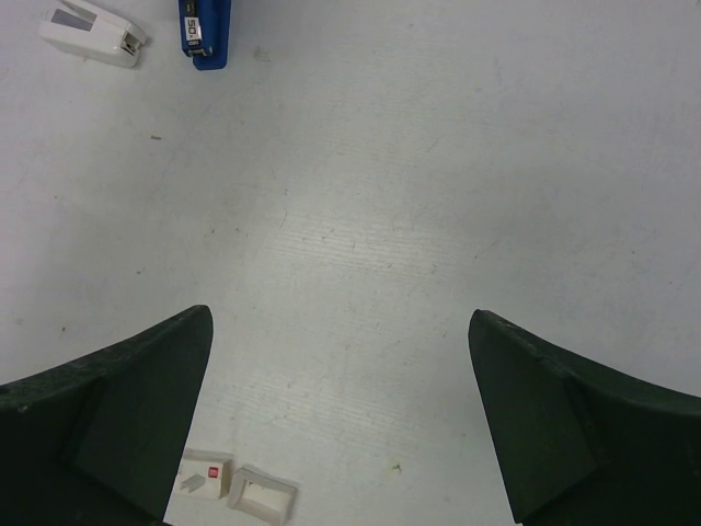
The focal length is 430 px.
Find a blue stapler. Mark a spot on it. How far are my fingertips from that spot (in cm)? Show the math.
Where the fingertips would meet: pixel (339, 315), depth ≈ 14.9 cm
Blue stapler: pixel (205, 19), depth ≈ 38.0 cm
Ahead = object depth - fingertip depth = 38.0 - 14.9 = 23.1 cm
Right of the fingertips ≈ -12.4 cm
Down from the fingertips ≈ -23.4 cm
Total distance = √(ahead² + right² + down²) = √(23.1² + (-12.4)² + (-23.4)²) = 35.1 cm
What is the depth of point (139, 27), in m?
0.413
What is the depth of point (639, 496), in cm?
6.6
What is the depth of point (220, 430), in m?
0.382
